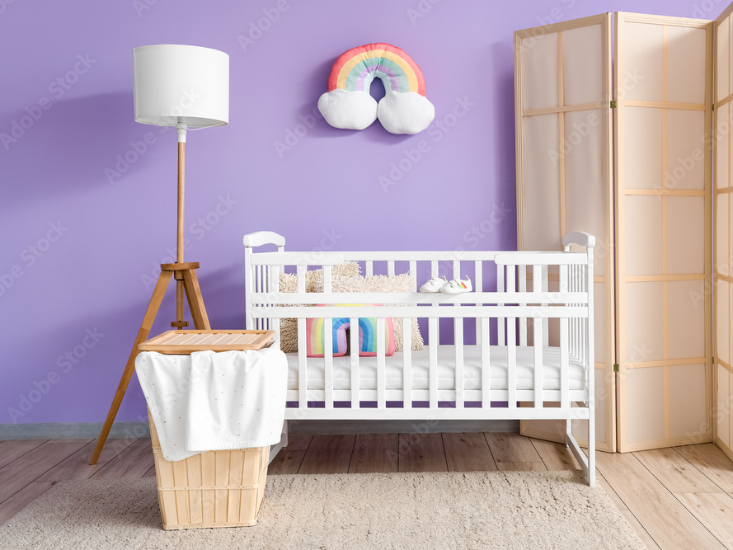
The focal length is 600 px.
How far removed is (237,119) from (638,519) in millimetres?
2155

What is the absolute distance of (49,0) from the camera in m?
2.62

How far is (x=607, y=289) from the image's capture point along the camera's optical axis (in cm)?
233

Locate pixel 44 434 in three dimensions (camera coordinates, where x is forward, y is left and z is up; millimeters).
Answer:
(2694, 1441, -717)

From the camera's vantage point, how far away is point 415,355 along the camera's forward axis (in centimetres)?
220

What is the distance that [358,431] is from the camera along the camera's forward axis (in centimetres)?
267

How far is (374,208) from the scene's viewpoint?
263 cm

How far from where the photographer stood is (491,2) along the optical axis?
2568 mm

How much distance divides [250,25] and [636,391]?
2219mm

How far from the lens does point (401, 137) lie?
2616 mm

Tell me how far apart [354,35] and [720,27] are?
4.72 feet

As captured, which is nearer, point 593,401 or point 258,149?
point 593,401

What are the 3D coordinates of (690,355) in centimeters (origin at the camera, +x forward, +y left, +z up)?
(239, -130, -32)

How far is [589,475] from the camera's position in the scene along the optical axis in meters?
2.01

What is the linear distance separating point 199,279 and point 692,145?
211 centimetres

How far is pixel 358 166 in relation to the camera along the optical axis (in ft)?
8.63

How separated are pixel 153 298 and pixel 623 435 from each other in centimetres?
190

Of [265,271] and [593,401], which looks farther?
[265,271]

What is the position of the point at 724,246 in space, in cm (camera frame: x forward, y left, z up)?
(228, -137, 11)

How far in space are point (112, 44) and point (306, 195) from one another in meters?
1.07

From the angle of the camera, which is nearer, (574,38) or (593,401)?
(593,401)
